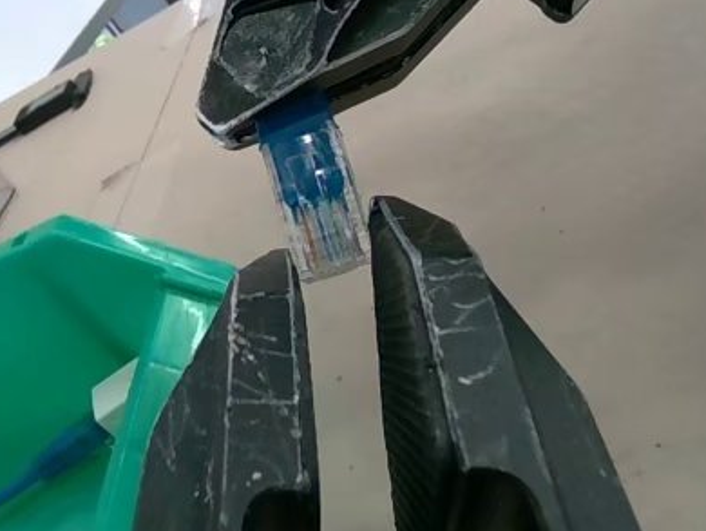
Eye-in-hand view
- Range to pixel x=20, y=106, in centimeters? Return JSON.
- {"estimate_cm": 64.5}
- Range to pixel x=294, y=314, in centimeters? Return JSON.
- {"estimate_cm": 7.4}
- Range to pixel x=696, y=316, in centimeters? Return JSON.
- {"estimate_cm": 17.6}
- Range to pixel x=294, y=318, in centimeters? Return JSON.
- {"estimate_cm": 7.4}
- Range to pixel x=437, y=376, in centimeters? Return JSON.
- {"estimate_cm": 6.6}
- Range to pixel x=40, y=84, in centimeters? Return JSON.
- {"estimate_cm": 66.3}
